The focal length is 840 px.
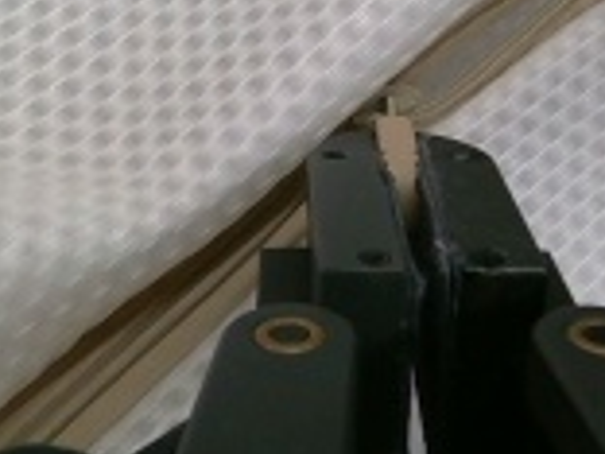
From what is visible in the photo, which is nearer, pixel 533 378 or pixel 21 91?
pixel 533 378

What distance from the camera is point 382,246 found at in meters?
0.082

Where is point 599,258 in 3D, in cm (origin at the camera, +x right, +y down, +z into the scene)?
(4.8, 0.5, 13.6)

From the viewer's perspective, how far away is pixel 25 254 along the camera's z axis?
10.9cm

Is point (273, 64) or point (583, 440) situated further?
point (273, 64)

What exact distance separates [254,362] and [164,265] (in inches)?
2.17

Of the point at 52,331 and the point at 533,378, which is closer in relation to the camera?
the point at 533,378

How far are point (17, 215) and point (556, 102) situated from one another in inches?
3.41

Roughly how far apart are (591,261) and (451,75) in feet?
0.123

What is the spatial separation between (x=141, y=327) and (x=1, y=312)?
0.020 metres

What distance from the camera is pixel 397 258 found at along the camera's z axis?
80 mm

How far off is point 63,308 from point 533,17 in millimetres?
87

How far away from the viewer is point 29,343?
4.35 inches

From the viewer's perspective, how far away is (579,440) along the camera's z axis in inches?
2.46

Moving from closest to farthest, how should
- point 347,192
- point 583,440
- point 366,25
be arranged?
1. point 583,440
2. point 347,192
3. point 366,25

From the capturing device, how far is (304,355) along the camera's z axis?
0.229 ft

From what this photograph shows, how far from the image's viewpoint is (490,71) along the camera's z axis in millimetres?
138

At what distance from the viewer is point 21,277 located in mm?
108

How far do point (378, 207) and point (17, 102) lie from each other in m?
0.063

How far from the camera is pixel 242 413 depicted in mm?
63

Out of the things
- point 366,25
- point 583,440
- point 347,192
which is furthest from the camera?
point 366,25

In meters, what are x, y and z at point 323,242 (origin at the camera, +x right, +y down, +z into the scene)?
(0.002, 0.001, 0.083)

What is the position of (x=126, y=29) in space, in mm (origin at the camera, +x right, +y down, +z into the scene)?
(-28, -31, 132)
